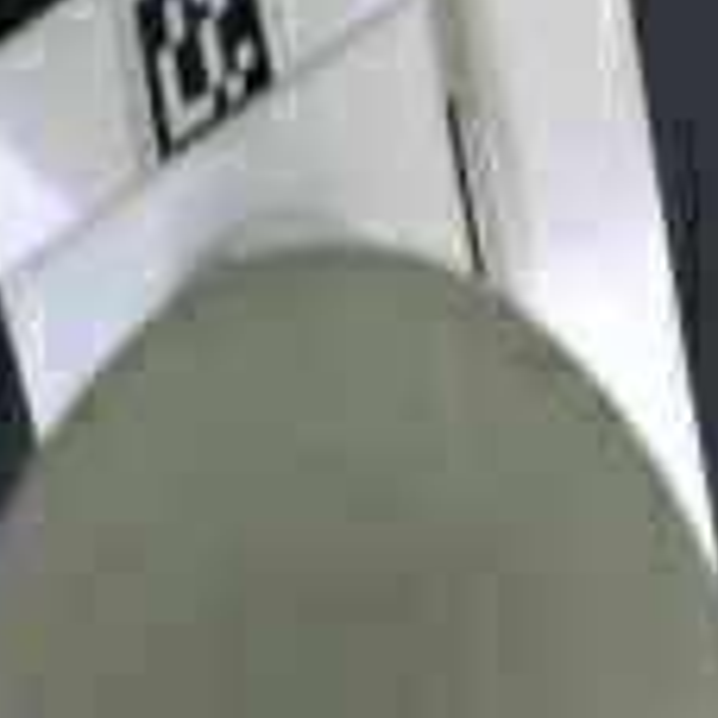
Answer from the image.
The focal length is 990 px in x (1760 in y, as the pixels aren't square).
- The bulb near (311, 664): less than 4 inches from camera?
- yes
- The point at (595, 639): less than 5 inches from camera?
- yes
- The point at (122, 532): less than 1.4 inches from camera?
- no
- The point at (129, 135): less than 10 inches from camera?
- yes
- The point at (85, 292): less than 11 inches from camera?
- yes
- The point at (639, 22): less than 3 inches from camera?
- no
